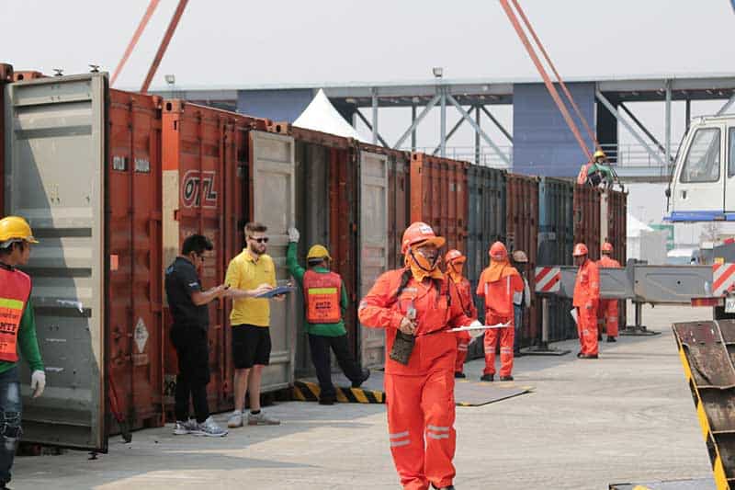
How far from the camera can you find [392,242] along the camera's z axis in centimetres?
1744

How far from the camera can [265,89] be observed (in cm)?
5878

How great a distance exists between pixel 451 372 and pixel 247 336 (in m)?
4.20

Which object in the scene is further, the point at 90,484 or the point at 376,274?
the point at 376,274

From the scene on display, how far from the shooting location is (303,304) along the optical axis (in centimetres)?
1515

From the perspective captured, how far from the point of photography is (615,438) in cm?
1130

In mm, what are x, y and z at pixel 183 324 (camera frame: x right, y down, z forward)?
(-1700, 738, 11164)

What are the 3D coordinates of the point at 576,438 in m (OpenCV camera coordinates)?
(1.94, 1.80, 11.23)

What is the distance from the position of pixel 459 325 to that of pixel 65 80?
13.4ft

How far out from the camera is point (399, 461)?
786 centimetres

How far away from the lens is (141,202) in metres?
11.4

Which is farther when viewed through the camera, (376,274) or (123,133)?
(376,274)

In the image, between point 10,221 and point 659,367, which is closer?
point 10,221

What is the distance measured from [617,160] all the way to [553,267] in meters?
35.6

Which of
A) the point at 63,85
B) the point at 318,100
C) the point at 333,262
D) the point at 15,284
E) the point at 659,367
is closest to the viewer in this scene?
the point at 15,284

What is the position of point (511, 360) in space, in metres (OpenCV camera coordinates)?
(1.96, 1.58, 16.52)

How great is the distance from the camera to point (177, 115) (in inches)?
468

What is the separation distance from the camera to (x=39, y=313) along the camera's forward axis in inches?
404

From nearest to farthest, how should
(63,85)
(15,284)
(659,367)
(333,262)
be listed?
1. (15,284)
2. (63,85)
3. (333,262)
4. (659,367)

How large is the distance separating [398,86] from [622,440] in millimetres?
46632

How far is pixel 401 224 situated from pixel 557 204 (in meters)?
7.80

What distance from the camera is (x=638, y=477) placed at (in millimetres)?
9148

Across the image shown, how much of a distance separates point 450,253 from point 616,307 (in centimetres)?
1092
